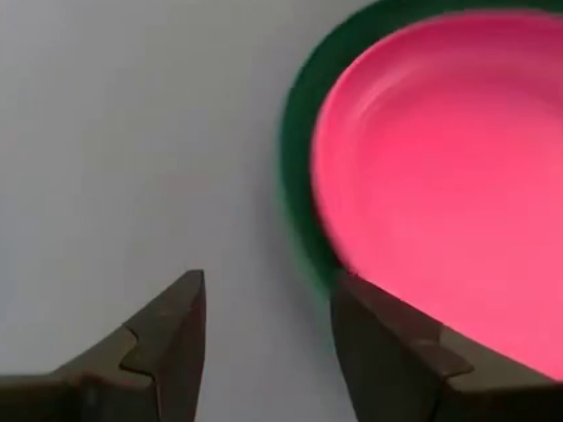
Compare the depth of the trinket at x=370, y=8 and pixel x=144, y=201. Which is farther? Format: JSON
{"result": null}
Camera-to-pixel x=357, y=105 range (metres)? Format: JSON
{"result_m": 0.234}
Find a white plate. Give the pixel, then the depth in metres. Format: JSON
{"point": null, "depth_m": null}
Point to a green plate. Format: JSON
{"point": [304, 248]}
